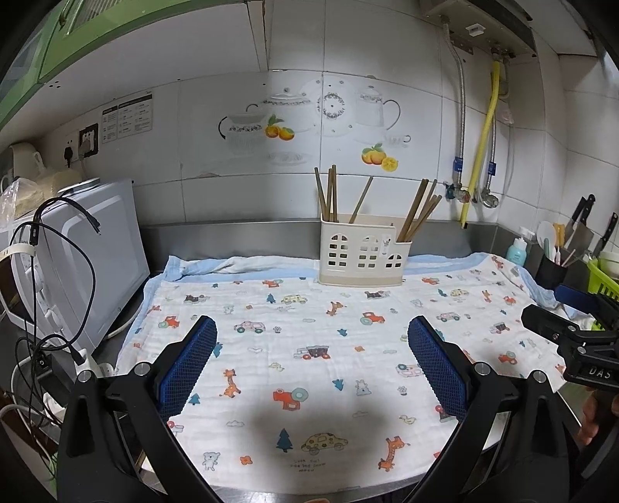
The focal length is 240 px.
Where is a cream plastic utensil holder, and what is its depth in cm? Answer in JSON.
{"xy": [359, 254], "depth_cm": 48.0}
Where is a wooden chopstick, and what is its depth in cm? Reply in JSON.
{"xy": [424, 182], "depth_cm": 39.3}
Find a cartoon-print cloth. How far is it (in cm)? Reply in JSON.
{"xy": [312, 395], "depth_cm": 26.9}
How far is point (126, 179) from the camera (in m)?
0.377
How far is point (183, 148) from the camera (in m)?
0.459
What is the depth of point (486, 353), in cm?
30.6
